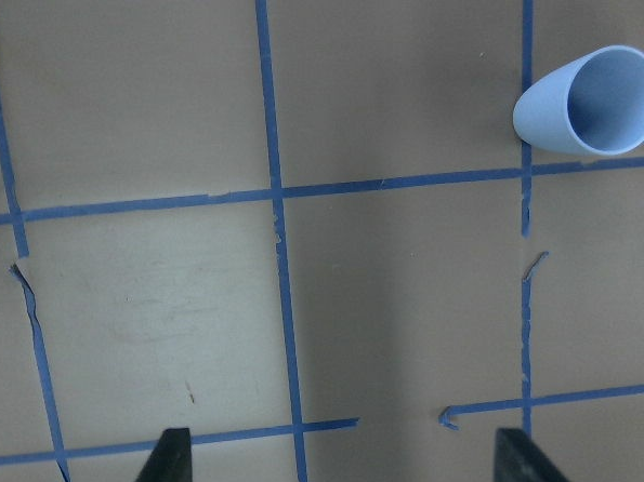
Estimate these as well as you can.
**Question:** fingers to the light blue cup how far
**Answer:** Looks like 42.9 cm.

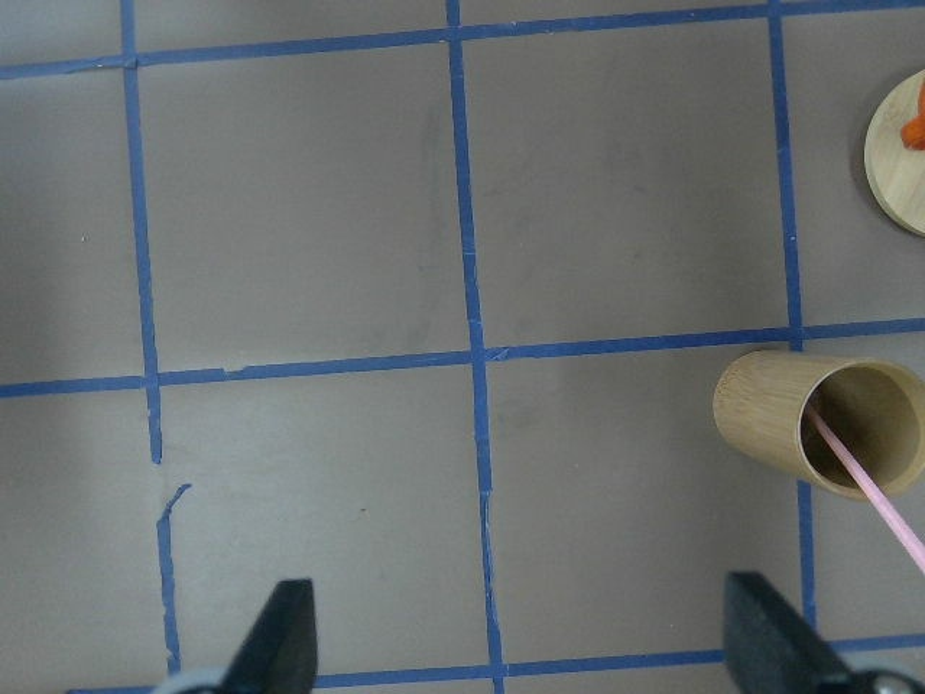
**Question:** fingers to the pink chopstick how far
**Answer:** Looks like 29.5 cm.

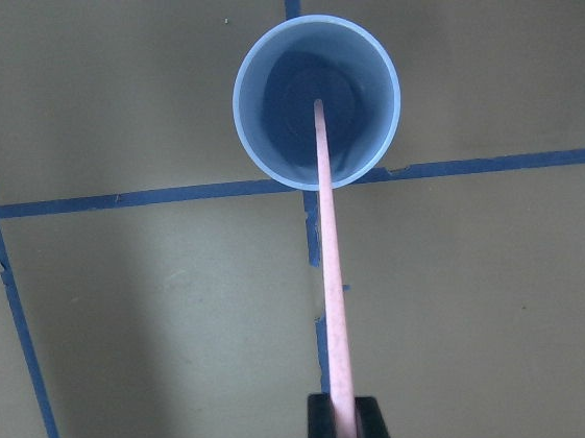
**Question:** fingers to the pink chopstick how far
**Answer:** Looks like 1.5 cm.

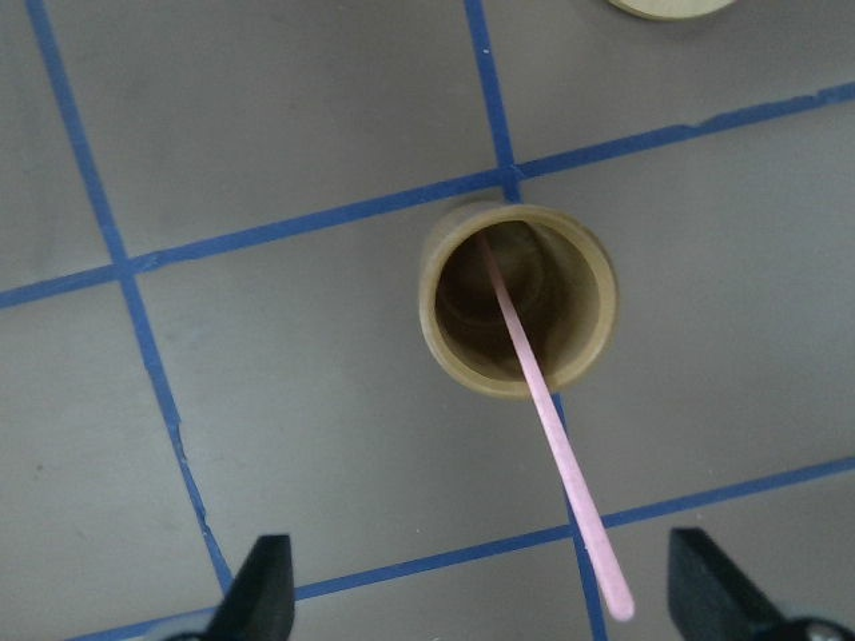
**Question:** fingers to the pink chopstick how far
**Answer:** Looks like 5.8 cm.

